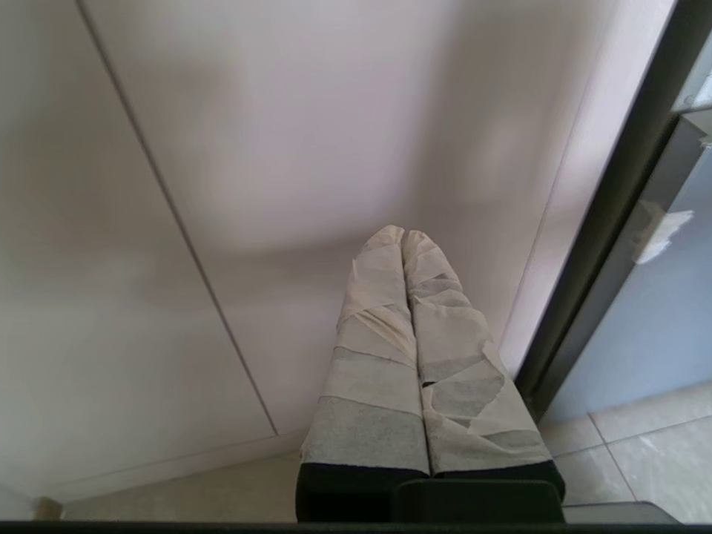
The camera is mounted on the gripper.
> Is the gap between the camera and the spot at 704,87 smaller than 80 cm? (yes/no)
yes
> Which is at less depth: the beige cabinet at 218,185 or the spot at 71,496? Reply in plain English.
Comparing the beige cabinet at 218,185 with the spot at 71,496, the nearer to the camera is the beige cabinet at 218,185.
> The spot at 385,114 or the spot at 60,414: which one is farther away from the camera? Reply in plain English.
Ranking the spot at 385,114 and the spot at 60,414 by depth, the farther comes out as the spot at 60,414.
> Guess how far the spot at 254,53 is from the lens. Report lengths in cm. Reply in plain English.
Looking through the camera, the spot at 254,53 is about 41.6 cm away.
